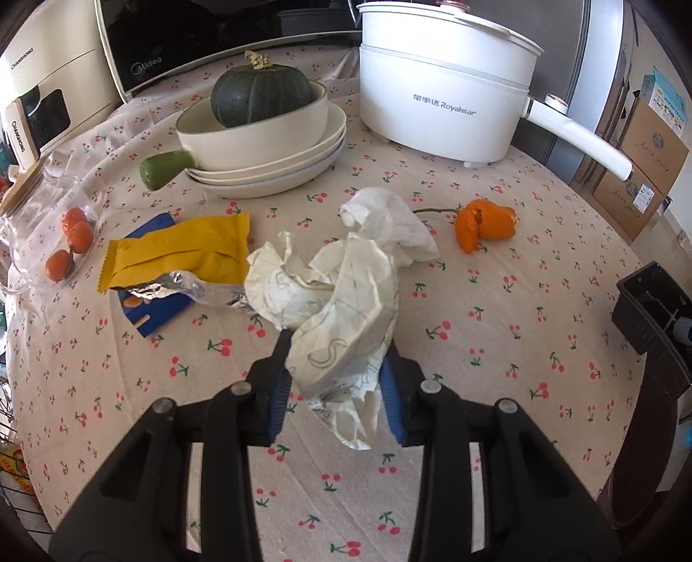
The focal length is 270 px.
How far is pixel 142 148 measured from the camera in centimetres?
26.9

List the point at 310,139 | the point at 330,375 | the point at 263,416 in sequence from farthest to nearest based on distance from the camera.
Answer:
the point at 310,139
the point at 330,375
the point at 263,416

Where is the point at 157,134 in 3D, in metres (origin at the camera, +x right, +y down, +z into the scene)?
(-0.246, -0.191, 0.272)

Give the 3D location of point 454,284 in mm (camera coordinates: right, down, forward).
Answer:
(85, 9, 175)

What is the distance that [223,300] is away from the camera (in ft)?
0.518

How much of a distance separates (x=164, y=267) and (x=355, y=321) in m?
0.132

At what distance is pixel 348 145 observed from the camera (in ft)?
0.945

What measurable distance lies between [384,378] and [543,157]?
542mm

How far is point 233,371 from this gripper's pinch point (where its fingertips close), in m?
0.071

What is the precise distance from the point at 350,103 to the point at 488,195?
0.827 ft

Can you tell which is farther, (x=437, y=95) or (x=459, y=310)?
(x=437, y=95)

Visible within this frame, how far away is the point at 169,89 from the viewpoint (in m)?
0.250

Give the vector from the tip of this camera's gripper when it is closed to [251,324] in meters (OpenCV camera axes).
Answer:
(-0.054, 0.000, 0.036)

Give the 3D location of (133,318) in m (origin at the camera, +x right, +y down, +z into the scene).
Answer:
(-0.141, 0.033, 0.146)

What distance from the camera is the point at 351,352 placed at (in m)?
0.095

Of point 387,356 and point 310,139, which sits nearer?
point 387,356

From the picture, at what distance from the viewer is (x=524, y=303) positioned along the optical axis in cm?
16.3

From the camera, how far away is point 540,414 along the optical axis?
0.370 feet

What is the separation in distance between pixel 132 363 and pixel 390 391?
0.180 m

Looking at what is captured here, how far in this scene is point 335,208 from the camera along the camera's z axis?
221 millimetres

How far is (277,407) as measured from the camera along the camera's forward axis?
78mm

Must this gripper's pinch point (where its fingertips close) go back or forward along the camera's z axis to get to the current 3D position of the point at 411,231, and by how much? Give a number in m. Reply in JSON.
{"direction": "forward", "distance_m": 0.037}

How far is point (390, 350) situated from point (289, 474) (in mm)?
94

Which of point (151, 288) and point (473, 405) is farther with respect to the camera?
point (151, 288)

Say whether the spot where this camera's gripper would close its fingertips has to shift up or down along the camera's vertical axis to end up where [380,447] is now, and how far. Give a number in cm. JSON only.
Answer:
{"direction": "down", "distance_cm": 6.3}

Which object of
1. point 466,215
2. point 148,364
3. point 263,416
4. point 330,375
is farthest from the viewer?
point 466,215

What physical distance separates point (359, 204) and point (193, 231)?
0.119m
